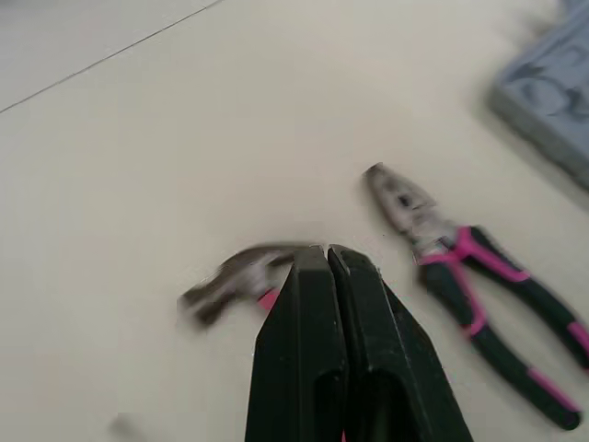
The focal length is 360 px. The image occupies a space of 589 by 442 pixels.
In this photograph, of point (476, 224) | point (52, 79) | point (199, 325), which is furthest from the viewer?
point (52, 79)

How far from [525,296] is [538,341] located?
0.079ft

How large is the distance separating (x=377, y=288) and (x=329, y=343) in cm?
1.8

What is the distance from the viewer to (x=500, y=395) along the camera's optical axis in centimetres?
17.6

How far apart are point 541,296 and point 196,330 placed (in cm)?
17.6

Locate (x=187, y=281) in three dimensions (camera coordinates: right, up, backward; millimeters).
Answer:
(-58, -32, -193)

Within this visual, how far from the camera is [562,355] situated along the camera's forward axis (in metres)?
0.18

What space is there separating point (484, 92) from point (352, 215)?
0.13 m

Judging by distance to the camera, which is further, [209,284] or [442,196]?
[442,196]

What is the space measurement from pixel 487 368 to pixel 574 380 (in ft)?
0.14

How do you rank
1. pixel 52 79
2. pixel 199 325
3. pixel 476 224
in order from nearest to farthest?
1. pixel 199 325
2. pixel 476 224
3. pixel 52 79

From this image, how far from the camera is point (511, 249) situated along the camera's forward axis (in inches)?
8.09

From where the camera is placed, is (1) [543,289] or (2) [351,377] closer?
(2) [351,377]

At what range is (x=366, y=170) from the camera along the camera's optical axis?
0.21 metres

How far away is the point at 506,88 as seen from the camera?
237 mm

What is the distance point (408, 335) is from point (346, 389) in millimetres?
15

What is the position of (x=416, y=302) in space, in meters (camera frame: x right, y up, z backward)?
(0.064, -0.043, -0.192)

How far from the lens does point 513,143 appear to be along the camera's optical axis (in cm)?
23.1

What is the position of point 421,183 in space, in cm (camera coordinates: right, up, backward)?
(7.6, 2.3, -21.9)

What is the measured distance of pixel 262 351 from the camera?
64 mm

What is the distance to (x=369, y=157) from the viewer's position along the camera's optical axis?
0.736 feet

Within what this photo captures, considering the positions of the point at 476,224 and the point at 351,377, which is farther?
the point at 476,224

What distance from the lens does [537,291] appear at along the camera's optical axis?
7.20 inches
